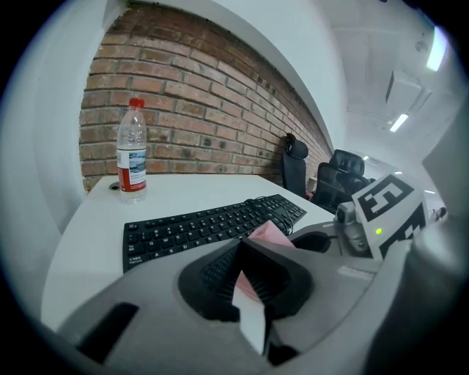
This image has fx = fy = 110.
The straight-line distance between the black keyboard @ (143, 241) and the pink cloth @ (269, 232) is 0.171 m.
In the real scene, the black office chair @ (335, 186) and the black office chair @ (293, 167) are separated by 0.573 m, point to point.
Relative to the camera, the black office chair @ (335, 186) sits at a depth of 0.853 m.
